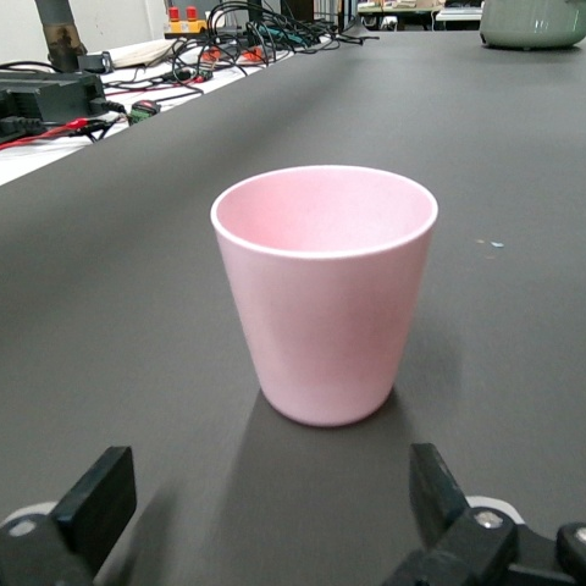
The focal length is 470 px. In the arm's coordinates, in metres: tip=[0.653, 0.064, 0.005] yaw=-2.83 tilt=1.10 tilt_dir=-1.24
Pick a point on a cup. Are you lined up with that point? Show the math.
Cup: pixel (325, 294)
Where the gripper would land if lowered vertically: (274, 477)
Error right in the image ≈ 0.021 m
Error up in the image ≈ 0.012 m
Image right, in the arm's axes = (cos(yaw), sin(yaw)) = (cos(-2.83), sin(-2.83)) = (-0.952, -0.307)
Image up, in the arm's axes = (-sin(yaw), cos(yaw)) = (0.307, -0.952)
Move = error right × image right + error up × image up = 0.021 × (-0.952, -0.307) + 0.012 × (0.307, -0.952) = (-0.016, -0.018) m
Target = tip + move = (0.653, 0.064) + (-0.016, -0.018) = (0.637, 0.046) m
Distance to move = √((-0.016)² + (-0.018)²) = 0.024 m
Lined up (within 0.02 m)? 0.024 ≥ 0.02, so no
